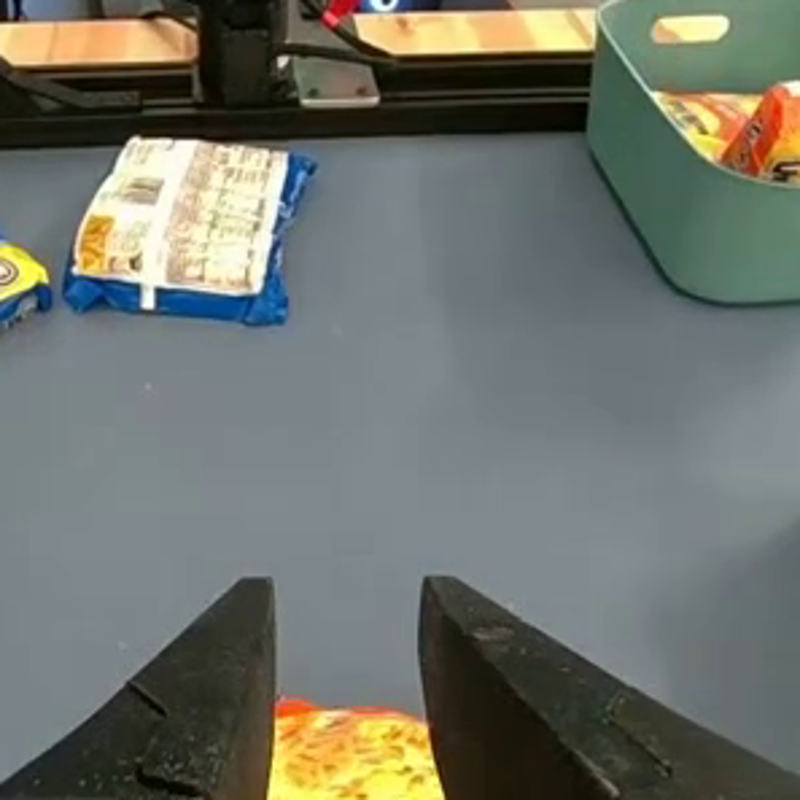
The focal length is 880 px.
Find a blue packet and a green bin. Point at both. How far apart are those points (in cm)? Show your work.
Blue packet: pixel (189, 214), depth ≈ 44.9 cm
Green bin: pixel (734, 238), depth ≈ 41.0 cm
Difference in the image plane ≈ 26.1 cm
Depth difference = 44.9 − 41.0 = 3.9 cm
Straight-line distance = √(difference in the image plane² + depth difference²) = √(26.1² + 3.9²) = 26.4 cm
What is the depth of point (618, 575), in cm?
34.1
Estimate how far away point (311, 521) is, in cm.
35.7
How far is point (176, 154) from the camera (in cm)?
48.8
